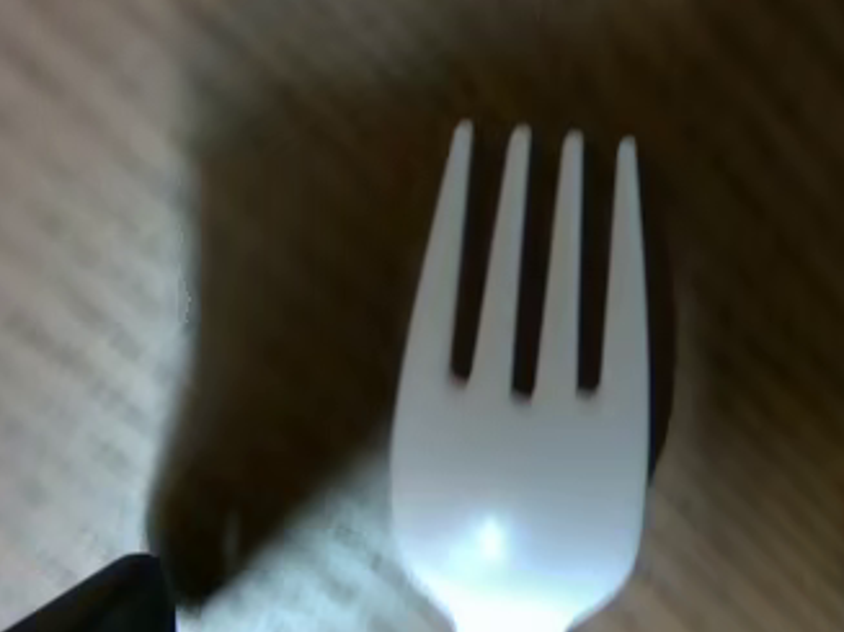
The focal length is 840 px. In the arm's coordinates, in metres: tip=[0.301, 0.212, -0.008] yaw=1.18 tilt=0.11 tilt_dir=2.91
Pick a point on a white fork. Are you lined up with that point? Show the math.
White fork: pixel (517, 481)
Where the gripper would land: (531, 589)
Gap right in the picture: about -0.001 m
Gap up in the picture: about 0.019 m
Picture right, in the arm's axes = (cos(yaw), sin(yaw)) = (cos(1.18), sin(1.18)) = (0.381, 0.925)
Picture up, in the arm's axes = (-sin(yaw), cos(yaw)) = (-0.925, 0.381)
Move = gap right * picture right + gap up * picture up = -0.001 * (0.381, 0.925) + 0.019 * (-0.925, 0.381) = (-0.018, 0.006) m
Target = tip + move = (0.301, 0.212) + (-0.018, 0.006) = (0.283, 0.218) m
Distance to move = sqrt((-0.018)^2 + 0.006^2) = 0.019 m
Lined up (within 0.02 m)? 0.019 < 0.02, so yes
